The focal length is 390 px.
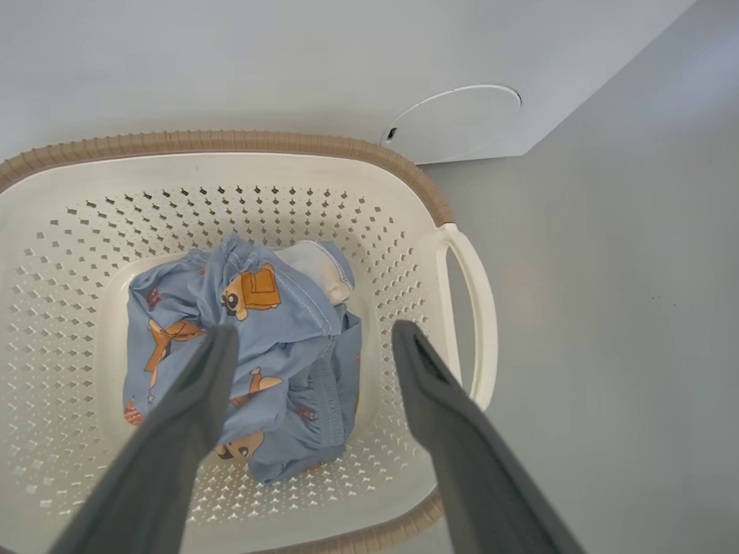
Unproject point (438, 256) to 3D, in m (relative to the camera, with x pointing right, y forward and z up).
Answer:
(0.041, 0.240, 0.012)

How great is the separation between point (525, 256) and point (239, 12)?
335 mm

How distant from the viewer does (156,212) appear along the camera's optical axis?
0.265m

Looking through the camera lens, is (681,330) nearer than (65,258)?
No

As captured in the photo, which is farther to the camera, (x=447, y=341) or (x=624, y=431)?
(x=624, y=431)

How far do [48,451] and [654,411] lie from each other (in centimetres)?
50.4

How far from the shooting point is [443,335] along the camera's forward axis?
242 millimetres

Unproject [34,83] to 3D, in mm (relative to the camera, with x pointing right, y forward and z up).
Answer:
(-162, 166, 94)

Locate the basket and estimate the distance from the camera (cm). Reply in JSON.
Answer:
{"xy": [185, 140], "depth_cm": 23.0}

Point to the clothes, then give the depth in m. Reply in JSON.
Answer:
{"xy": [288, 306], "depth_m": 0.245}

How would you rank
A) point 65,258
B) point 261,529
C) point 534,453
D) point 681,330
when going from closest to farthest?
point 261,529 → point 65,258 → point 534,453 → point 681,330

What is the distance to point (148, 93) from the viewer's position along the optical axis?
194mm

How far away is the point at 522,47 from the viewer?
0.231 metres

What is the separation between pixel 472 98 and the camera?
0.277 meters

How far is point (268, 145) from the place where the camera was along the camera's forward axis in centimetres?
23.7

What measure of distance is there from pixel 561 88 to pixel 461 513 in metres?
0.302

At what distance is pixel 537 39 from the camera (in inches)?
8.92

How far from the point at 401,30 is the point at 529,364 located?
30.7 cm

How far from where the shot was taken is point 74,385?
261mm
